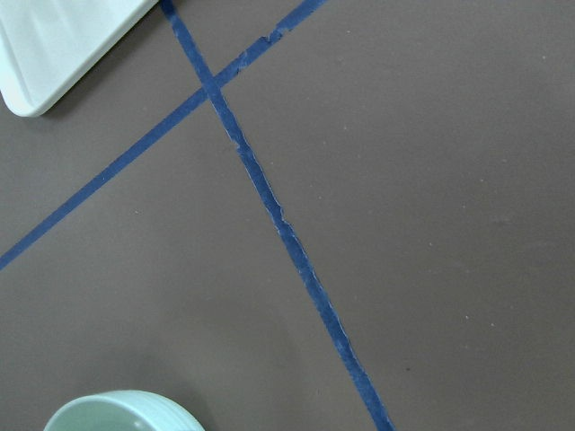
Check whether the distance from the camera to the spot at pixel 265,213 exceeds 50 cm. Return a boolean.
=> false
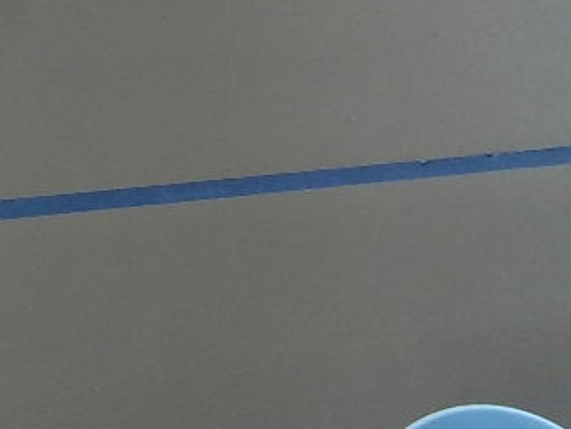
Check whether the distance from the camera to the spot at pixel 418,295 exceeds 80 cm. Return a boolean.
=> false
